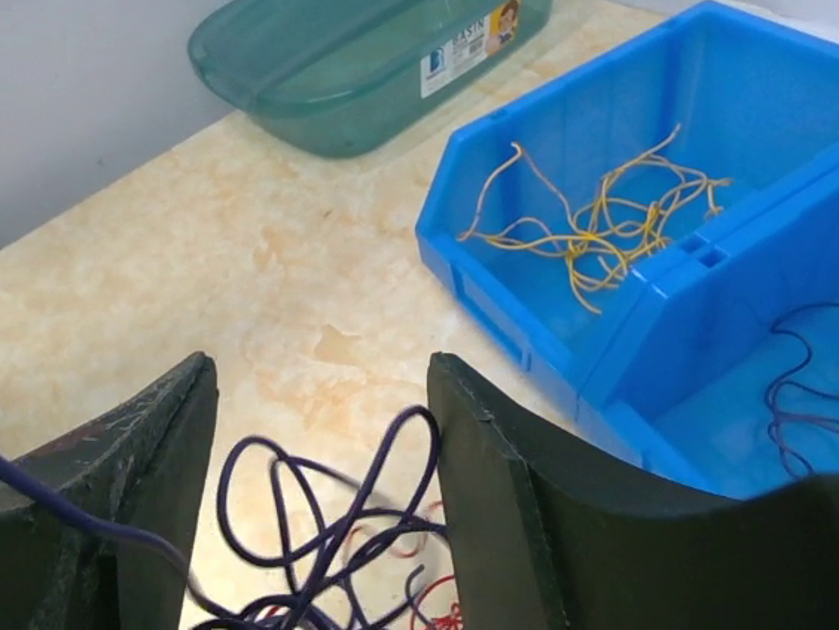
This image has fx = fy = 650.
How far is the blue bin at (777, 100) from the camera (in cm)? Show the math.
Actual span ~ 25.2 cm
Edges: (503, 347), (780, 26)
Span in pixels = sqrt((780 - 503)**2 + (347 - 26)**2) = 424 px
Distance = focal length * actual span / span in pixels = 650 * 25.2 / 424 = 38.6 cm
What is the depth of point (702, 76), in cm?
42.8
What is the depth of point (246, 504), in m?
0.377
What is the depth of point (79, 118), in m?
0.636
